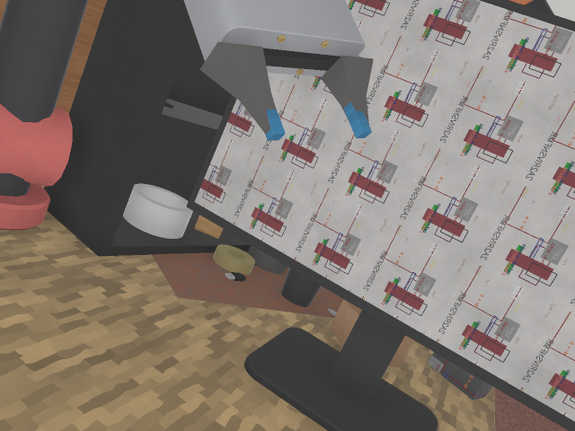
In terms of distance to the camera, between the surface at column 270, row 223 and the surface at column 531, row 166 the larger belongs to the surface at column 270, row 223.
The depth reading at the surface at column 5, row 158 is 60.1 centimetres.
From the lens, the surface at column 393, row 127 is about 56.5 centimetres away.
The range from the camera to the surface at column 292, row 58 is 30.9 centimetres.
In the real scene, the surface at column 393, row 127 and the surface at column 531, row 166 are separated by 14.3 centimetres, point to point.
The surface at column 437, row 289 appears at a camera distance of 55.7 centimetres.
